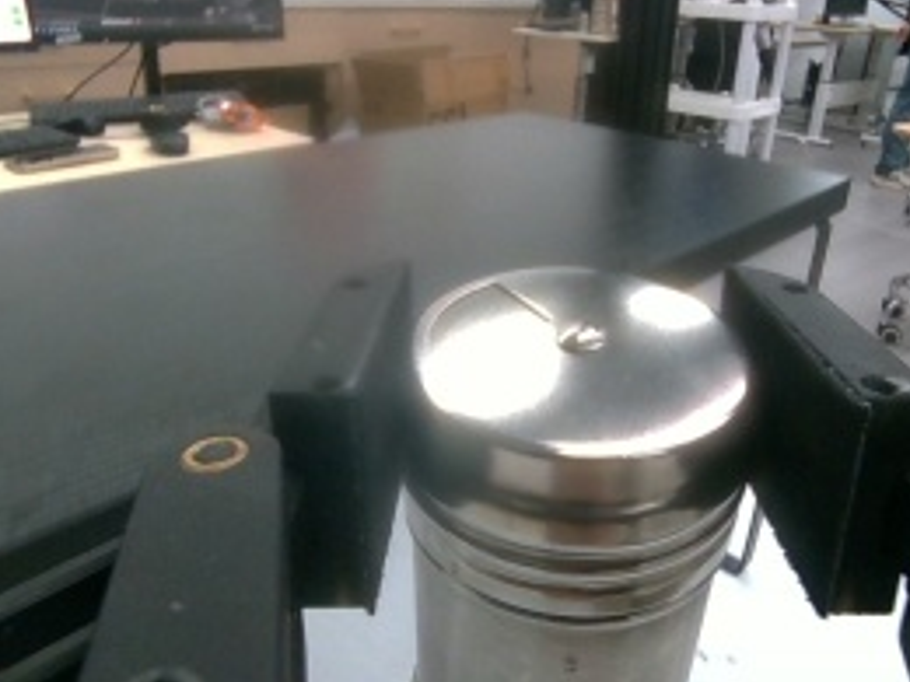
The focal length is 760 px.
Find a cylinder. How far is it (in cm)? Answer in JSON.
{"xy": [575, 491], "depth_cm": 6.6}
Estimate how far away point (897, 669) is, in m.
0.357
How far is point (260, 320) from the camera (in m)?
0.191
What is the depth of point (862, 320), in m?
2.320
